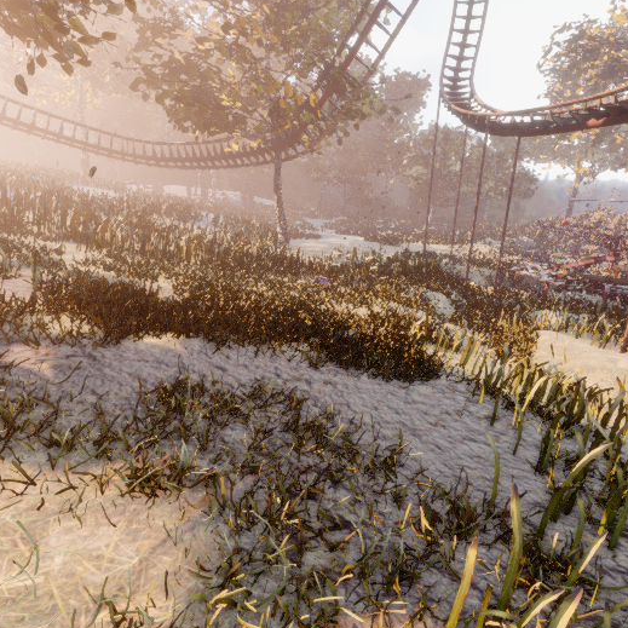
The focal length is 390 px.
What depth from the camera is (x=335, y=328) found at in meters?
10.1

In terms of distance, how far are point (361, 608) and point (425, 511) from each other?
114 centimetres

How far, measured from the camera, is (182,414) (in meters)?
5.27

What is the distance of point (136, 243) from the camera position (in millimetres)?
18692

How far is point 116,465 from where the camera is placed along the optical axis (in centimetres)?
404

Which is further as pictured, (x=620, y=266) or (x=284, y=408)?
(x=620, y=266)

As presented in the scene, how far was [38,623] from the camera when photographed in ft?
8.50

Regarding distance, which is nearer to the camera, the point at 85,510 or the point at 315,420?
the point at 85,510

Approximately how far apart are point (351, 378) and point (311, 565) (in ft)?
14.1

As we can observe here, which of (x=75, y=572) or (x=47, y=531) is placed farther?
(x=47, y=531)

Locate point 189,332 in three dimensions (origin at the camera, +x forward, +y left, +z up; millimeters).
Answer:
(8256, 2563, -393)

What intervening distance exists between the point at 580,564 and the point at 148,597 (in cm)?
327

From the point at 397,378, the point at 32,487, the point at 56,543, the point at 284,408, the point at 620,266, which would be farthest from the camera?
the point at 620,266

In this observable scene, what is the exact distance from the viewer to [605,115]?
52.5ft

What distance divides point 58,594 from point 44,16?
13.4 metres

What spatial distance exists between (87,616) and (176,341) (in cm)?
548

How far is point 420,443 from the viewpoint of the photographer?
538cm

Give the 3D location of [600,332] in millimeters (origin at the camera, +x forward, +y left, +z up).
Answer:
(16346, -12777, -823)

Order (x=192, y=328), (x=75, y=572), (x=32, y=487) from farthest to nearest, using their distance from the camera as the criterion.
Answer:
(x=192, y=328)
(x=32, y=487)
(x=75, y=572)

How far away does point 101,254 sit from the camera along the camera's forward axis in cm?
1403

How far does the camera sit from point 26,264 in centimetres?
1114

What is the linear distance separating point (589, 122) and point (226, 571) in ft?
69.8

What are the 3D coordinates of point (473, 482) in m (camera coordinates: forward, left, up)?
(4.65, -2.00, -2.10)
